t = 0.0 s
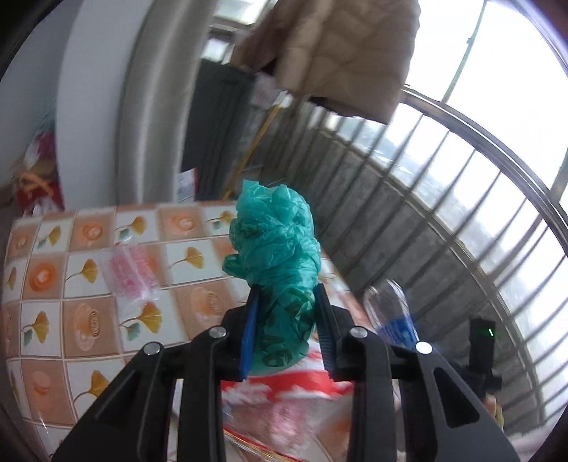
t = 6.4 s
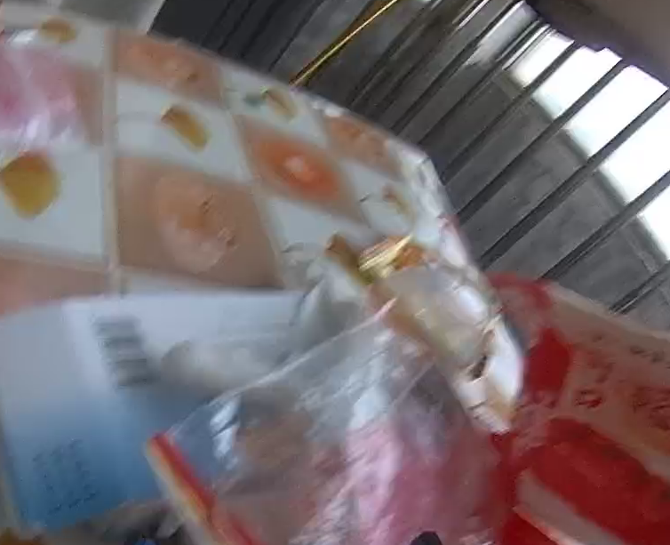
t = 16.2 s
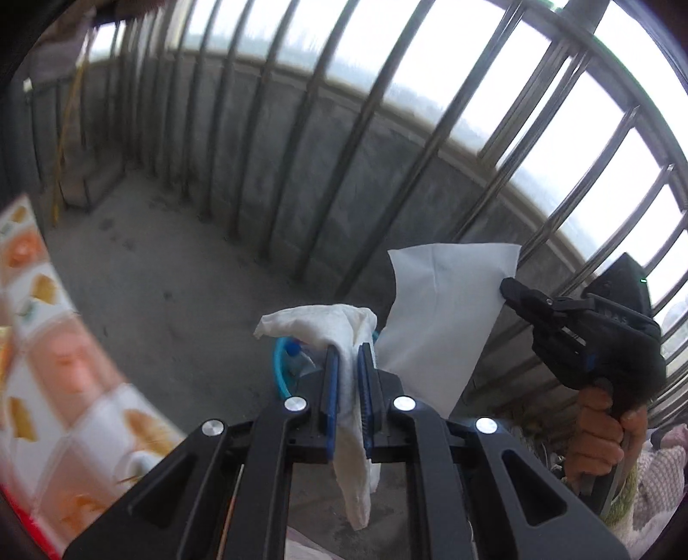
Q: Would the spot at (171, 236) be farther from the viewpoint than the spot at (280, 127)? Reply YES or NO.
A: YES
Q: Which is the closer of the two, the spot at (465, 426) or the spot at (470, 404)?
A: spot at (465, 426)
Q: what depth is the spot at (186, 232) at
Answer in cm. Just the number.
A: 78.4
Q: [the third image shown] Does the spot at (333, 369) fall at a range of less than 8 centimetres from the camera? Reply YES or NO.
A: NO
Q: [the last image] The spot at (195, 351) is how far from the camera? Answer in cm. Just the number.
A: 58.4
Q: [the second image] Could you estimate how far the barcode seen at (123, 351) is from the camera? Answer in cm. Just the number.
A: 16.1
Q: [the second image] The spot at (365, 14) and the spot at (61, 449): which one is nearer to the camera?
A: spot at (61, 449)
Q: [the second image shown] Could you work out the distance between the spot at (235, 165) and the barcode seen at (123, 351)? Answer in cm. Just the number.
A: 21.3
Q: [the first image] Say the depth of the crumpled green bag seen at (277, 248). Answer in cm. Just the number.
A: 11.4
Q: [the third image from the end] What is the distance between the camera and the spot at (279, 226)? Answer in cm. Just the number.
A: 11.9
